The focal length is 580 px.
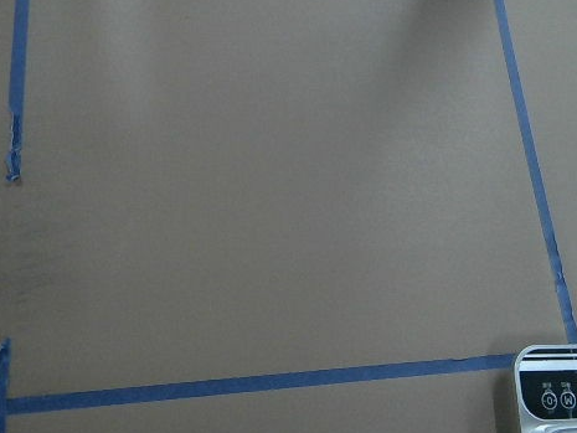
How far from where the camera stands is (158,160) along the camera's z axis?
1.393 ft

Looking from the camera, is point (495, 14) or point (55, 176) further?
point (495, 14)

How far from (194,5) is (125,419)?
12.38 inches

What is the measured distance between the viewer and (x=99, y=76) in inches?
17.30

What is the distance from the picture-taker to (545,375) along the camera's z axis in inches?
15.50

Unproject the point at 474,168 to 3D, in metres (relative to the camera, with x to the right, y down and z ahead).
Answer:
(0.151, -0.039, 0.461)

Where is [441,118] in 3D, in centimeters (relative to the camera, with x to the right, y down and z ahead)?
(12.6, -8.1, 47.1)

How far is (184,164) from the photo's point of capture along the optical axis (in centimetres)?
42.7

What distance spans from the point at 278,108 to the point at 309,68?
0.149ft

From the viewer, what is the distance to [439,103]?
0.476 m

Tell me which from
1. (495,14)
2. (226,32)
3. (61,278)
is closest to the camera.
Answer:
(61,278)

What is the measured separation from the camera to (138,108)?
1.429ft

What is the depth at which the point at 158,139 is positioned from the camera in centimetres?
43.0

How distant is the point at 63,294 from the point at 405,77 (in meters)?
0.309

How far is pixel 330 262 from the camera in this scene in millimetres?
419

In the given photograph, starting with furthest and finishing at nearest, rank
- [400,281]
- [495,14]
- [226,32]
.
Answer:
[495,14], [226,32], [400,281]

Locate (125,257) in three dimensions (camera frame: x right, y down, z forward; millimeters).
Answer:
(-110, 28, 399)

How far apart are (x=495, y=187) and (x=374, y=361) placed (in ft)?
0.575

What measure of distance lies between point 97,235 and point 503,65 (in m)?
0.362

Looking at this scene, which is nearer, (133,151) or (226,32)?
(133,151)

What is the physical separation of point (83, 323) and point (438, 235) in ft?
0.852

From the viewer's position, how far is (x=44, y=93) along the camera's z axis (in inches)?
16.88

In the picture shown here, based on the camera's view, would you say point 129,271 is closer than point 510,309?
Yes
